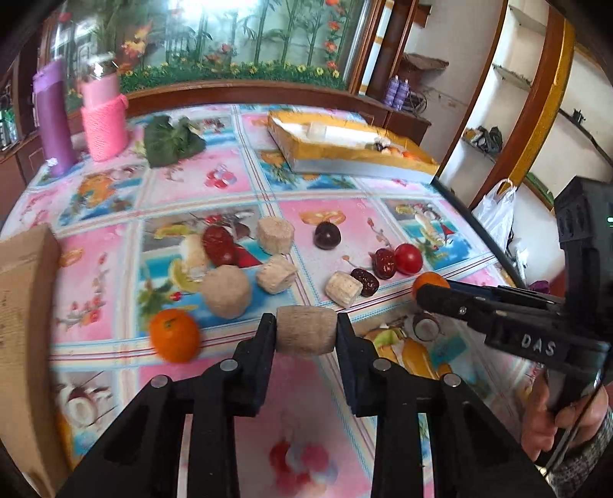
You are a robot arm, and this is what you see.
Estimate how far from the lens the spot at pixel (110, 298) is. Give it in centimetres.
~14.2cm
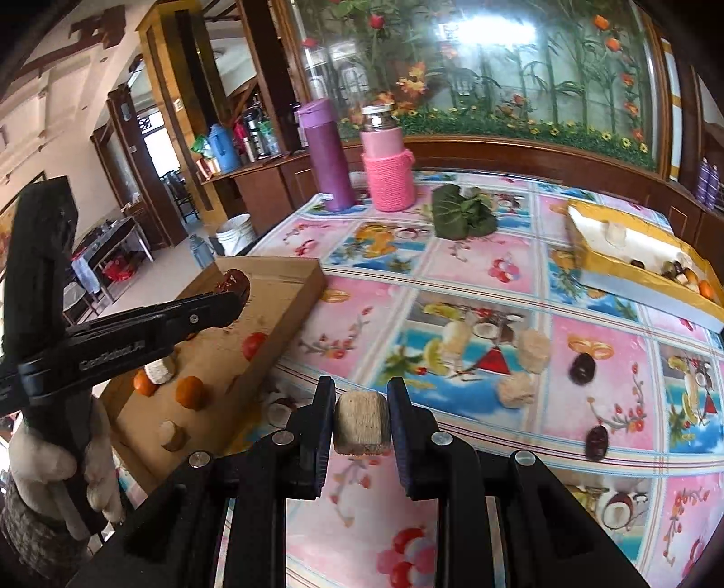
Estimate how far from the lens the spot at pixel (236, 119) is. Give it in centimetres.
~152.6cm
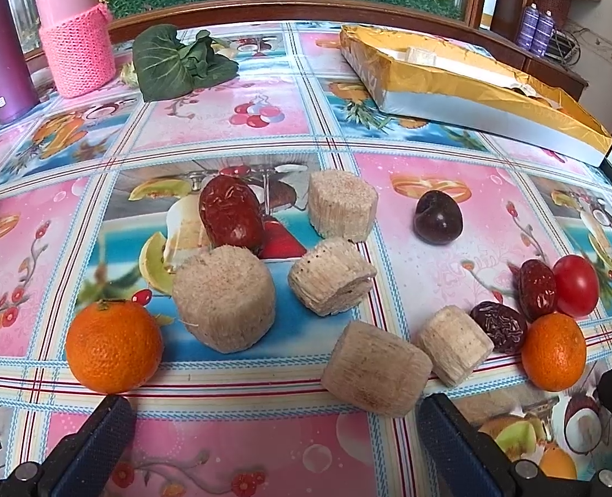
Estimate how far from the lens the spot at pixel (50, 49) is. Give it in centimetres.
~24.5cm
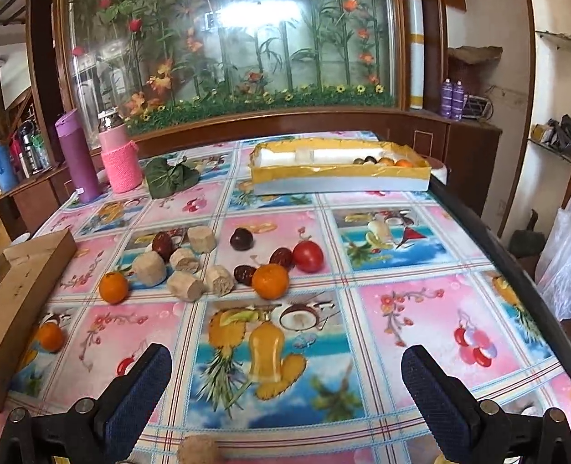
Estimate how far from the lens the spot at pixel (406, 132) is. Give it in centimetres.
~135.1cm
